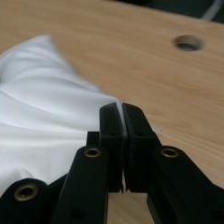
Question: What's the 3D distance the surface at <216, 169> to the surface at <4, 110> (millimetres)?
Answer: 235

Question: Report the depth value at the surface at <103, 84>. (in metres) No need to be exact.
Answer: 0.30

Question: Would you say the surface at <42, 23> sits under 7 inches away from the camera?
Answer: No

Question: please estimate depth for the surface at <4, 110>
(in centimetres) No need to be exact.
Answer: 22

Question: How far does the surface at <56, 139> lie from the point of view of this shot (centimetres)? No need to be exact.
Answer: 21

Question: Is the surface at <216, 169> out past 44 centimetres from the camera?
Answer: No

